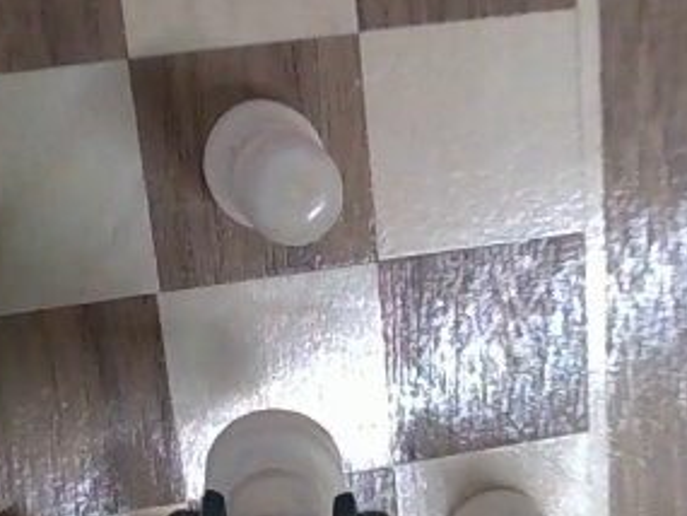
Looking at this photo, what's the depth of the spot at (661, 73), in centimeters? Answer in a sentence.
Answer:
From where the picture was taken, the spot at (661, 73) is about 13.2 cm away.
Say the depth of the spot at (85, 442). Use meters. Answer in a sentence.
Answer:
Measured from the camera, the spot at (85, 442) is 0.127 m away.
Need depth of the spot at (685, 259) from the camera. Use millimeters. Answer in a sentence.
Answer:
In camera coordinates, the spot at (685, 259) has a depth of 140 mm.
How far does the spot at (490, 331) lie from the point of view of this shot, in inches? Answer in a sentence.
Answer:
Seen from the camera, the spot at (490, 331) lies at a depth of 5.3 in.
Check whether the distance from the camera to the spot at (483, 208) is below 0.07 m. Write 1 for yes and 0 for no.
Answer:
0
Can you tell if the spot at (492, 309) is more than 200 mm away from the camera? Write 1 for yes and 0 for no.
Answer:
0
